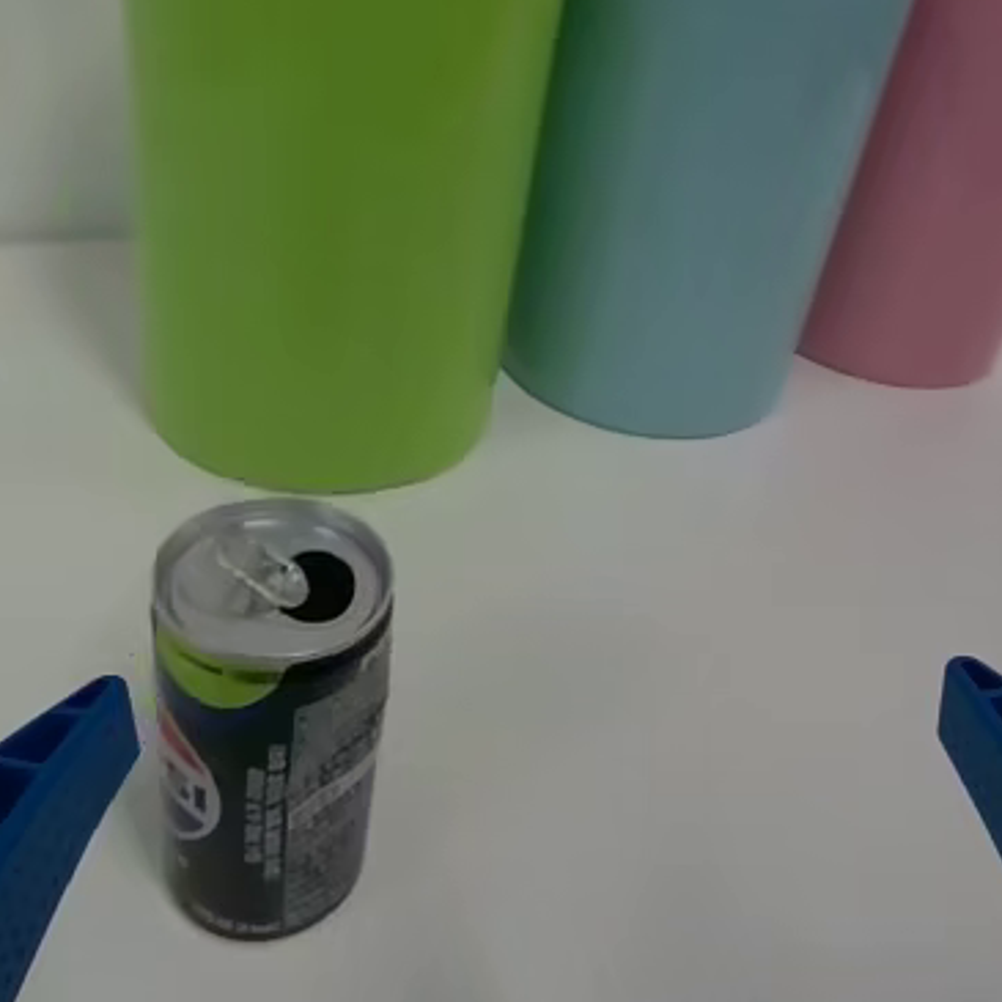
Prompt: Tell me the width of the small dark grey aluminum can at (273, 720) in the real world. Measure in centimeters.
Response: 5.0 cm

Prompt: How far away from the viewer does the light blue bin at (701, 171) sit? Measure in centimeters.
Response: 42.1 cm

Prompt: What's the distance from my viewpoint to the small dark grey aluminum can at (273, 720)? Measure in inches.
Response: 8.9 in

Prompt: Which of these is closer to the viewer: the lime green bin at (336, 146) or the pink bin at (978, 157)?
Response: the lime green bin

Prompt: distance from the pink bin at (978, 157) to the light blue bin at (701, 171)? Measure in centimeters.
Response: 16.8 cm

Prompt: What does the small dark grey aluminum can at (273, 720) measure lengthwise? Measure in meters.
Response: 0.110 m

